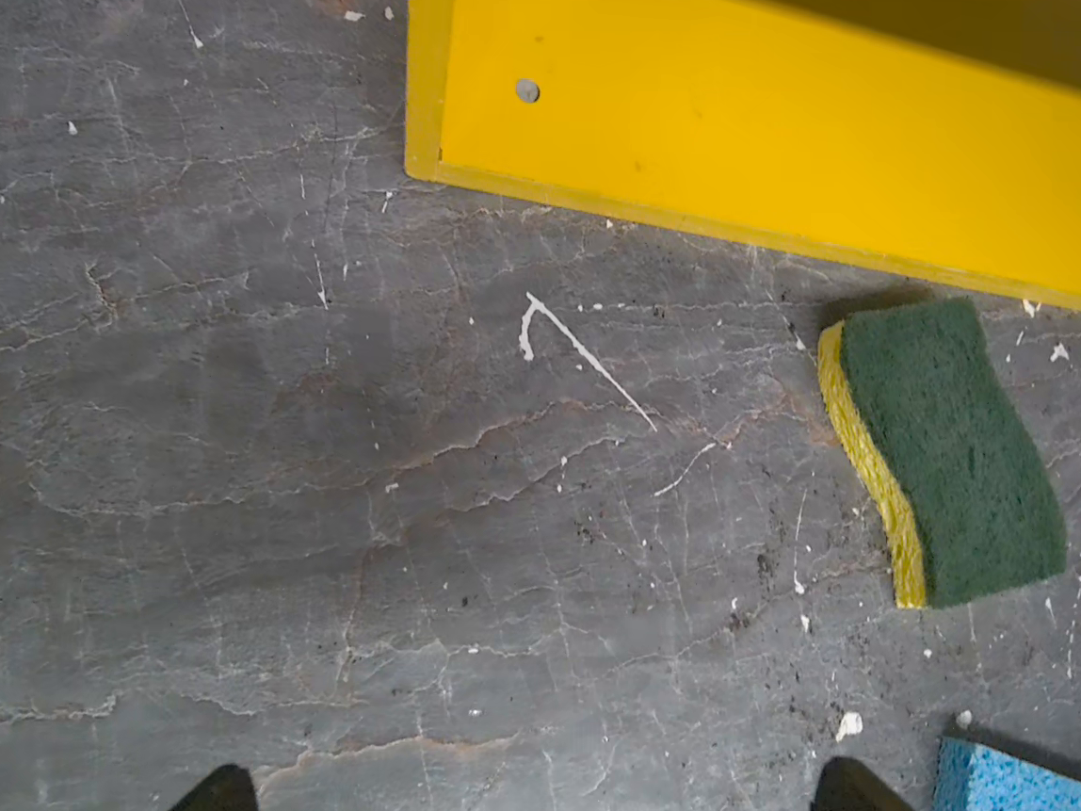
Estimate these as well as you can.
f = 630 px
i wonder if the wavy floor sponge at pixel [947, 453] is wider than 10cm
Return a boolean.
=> false
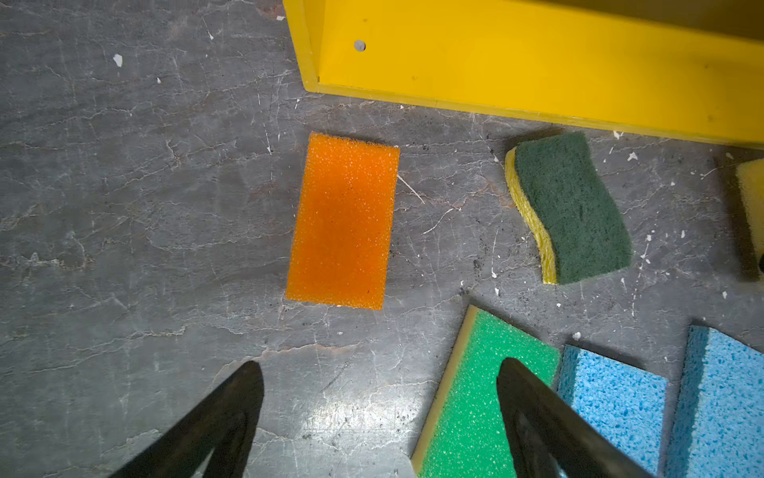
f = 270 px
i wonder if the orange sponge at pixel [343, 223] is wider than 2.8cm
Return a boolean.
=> true
